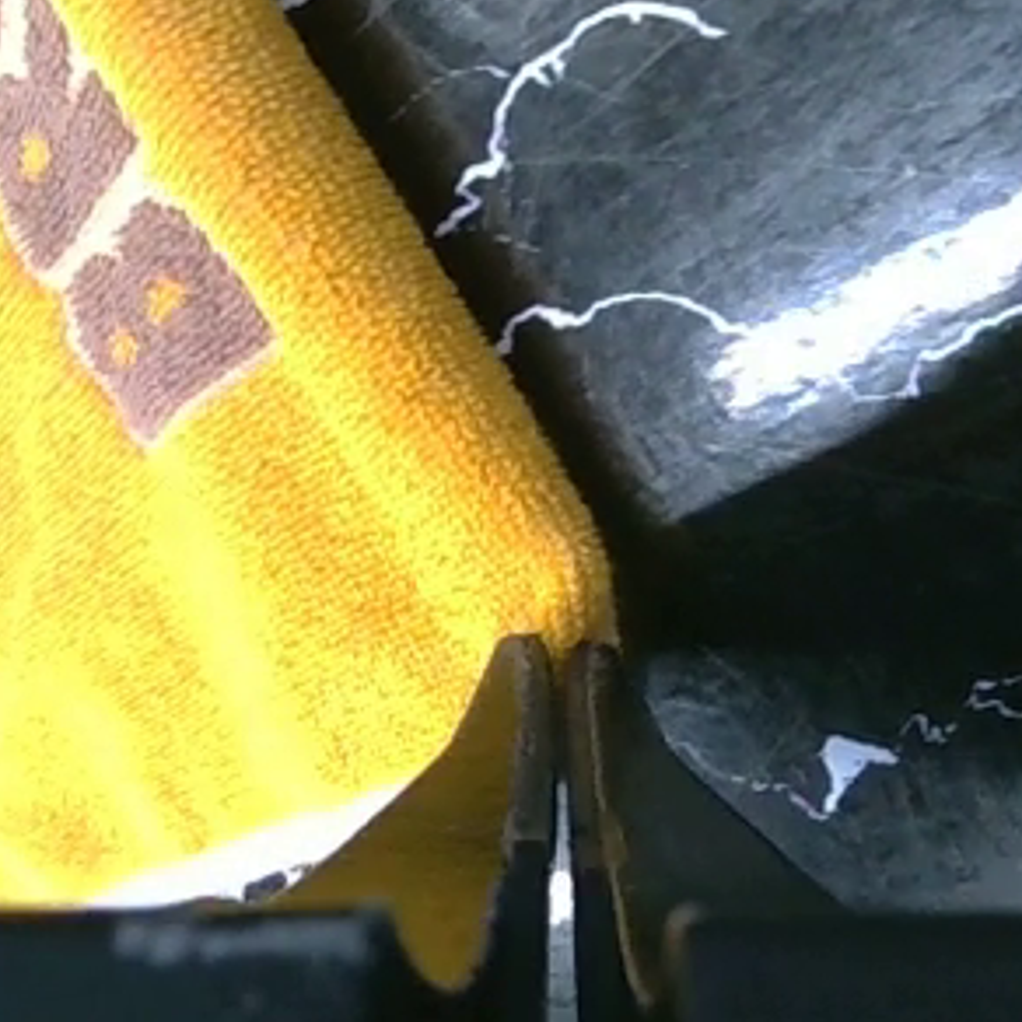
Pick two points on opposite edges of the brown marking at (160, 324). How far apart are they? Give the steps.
Physical size ~ 2.1 cm
Opposite edges: (103, 255), (212, 387)
Size in pixels = sqrt((212 - 103)**2 + (387 - 255)**2) = 171 px
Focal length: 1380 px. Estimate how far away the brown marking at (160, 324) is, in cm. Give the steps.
Depth = focal length * physical size / size in pixels = 1380 * 2.1 / 171 = 16.9 cm
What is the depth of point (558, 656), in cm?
14.6
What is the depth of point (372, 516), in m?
0.155
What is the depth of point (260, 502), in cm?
16.5
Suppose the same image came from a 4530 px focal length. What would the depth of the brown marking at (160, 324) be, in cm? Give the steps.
Depth = focal length * physical size / size in pixels = 4530 * 2.1 / 171 = 55.6 cm
